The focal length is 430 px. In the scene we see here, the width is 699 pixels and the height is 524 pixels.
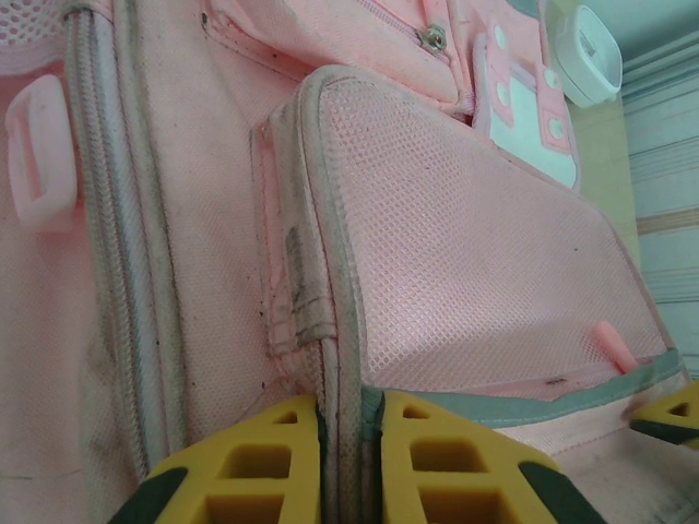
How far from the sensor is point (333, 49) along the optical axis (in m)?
0.144

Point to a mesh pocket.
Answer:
(470, 240)

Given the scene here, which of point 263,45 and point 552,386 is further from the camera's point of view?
point 552,386

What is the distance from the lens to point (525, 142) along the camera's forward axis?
23.0 cm

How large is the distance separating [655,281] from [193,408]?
713mm

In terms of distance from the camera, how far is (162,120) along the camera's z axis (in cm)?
11.0

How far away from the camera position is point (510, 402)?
139 millimetres

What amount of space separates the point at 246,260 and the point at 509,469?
0.259ft

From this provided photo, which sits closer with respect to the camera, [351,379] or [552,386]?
[351,379]

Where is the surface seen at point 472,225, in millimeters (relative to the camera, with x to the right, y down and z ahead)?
(45, -12, 152)

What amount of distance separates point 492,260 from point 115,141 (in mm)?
126

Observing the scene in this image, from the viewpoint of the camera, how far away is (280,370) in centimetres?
10.5

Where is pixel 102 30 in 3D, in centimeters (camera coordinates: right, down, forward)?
(-6.0, -5.7, 10.4)

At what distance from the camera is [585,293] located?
0.660 ft

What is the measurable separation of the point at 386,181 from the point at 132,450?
0.306 feet

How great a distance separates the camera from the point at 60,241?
11.6 centimetres

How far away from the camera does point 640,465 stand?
16.4 centimetres

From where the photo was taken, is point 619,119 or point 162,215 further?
point 619,119
